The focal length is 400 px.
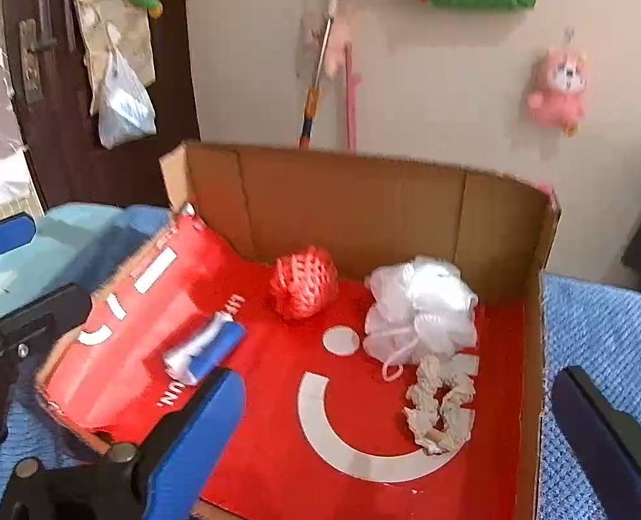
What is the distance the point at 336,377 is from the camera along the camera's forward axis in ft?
1.01

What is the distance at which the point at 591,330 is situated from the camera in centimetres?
31.0

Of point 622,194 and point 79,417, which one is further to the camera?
point 622,194

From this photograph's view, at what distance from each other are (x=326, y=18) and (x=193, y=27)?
0.66 m

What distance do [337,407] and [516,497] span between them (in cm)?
14.6

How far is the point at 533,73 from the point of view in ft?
3.08

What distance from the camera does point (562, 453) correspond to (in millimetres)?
225

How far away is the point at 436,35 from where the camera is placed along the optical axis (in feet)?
3.30

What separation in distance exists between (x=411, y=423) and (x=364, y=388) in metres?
0.06

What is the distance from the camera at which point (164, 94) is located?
1.39 m

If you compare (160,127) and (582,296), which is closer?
(582,296)

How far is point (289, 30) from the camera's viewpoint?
120.2cm

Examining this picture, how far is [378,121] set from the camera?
1259 millimetres

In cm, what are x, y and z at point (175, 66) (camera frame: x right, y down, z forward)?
(-61.7, -76.4, 139.1)

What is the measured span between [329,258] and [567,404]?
0.941ft

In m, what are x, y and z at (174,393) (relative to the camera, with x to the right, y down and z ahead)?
(-0.127, 0.110, 0.305)

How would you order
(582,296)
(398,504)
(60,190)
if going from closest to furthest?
(398,504) < (582,296) < (60,190)

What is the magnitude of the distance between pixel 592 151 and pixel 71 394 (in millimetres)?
1338

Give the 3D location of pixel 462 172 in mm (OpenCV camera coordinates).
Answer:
(108, -68, 284)

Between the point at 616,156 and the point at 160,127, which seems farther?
the point at 160,127

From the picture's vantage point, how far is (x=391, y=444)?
0.26 m

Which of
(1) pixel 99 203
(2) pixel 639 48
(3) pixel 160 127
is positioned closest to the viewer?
(2) pixel 639 48

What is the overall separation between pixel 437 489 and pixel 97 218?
0.61m
